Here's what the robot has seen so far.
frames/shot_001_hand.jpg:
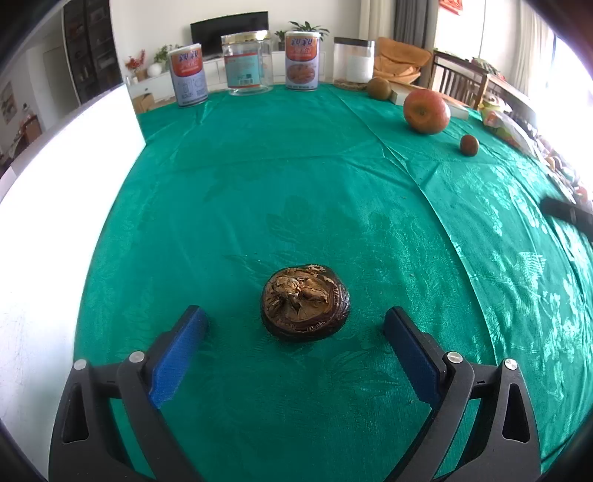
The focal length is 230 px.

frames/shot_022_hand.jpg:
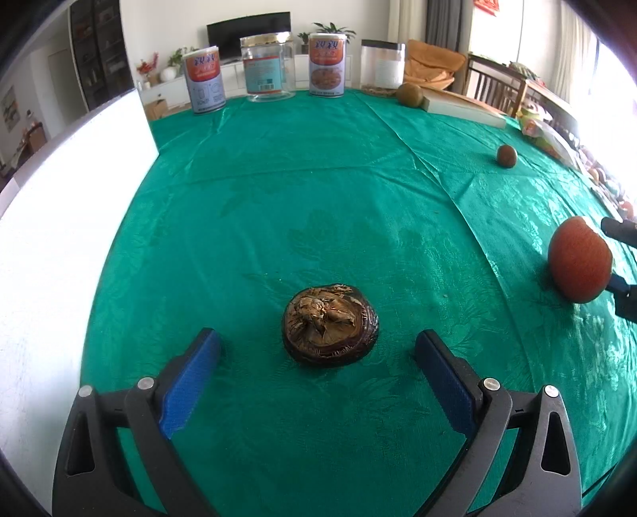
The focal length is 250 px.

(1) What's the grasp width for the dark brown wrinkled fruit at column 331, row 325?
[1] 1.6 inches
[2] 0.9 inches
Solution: [1]
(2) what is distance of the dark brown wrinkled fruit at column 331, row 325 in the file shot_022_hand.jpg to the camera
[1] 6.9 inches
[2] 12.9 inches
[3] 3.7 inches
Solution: [3]
